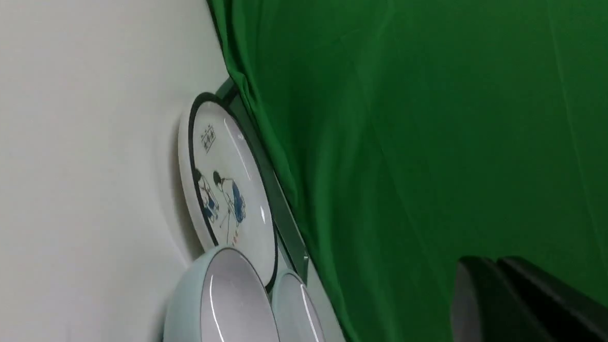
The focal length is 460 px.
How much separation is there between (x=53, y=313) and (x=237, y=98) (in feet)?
1.361

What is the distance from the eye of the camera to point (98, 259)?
27.2 centimetres

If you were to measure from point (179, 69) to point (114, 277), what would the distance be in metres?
0.247

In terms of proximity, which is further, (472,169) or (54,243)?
(472,169)

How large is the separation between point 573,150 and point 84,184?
0.651 meters

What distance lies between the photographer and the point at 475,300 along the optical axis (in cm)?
9.7

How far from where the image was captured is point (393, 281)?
2.488ft

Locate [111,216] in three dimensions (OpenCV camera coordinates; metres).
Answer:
(-0.120, 0.028, 0.296)

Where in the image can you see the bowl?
[201,303]

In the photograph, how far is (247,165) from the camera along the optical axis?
0.520 m

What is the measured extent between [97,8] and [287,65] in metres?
0.303

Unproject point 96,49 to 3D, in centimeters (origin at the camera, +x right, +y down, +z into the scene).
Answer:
(-14.3, -8.4, 32.7)

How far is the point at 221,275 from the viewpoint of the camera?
0.349 meters

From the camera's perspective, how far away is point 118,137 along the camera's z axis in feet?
1.071

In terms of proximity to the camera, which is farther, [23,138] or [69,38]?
[69,38]

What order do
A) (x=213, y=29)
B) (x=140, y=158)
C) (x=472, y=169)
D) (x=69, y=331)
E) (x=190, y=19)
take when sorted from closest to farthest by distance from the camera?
(x=69, y=331)
(x=140, y=158)
(x=190, y=19)
(x=213, y=29)
(x=472, y=169)

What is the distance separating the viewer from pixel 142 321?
11.70 inches

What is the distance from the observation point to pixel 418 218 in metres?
0.712
